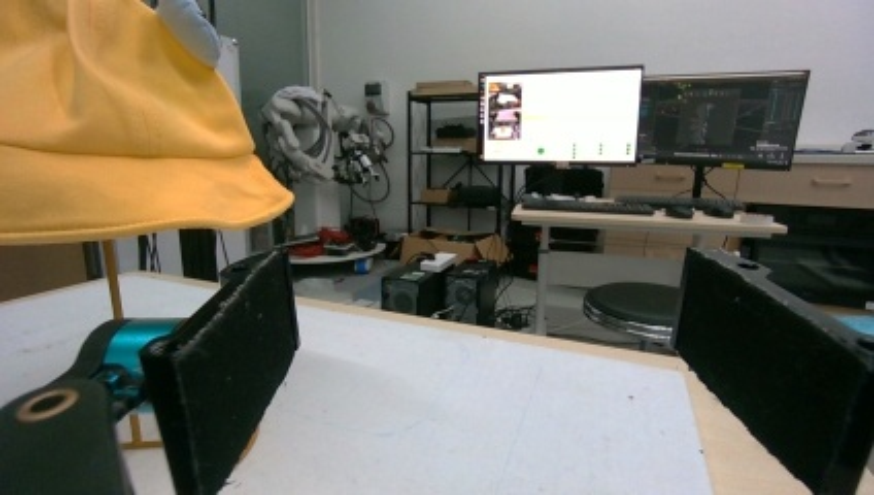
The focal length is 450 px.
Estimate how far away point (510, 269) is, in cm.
298.7
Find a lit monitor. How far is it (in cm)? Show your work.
Location: (559, 116)
Opposite edges: (479, 115), (637, 115)
Apparent span = 637 − 479 = 158 px
True span ≈ 60.0 cm
Distance = focal length × true span / apparent span = 450 × 60.0 / 158 = 170.9 cm
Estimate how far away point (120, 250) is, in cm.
187.4
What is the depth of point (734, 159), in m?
1.59
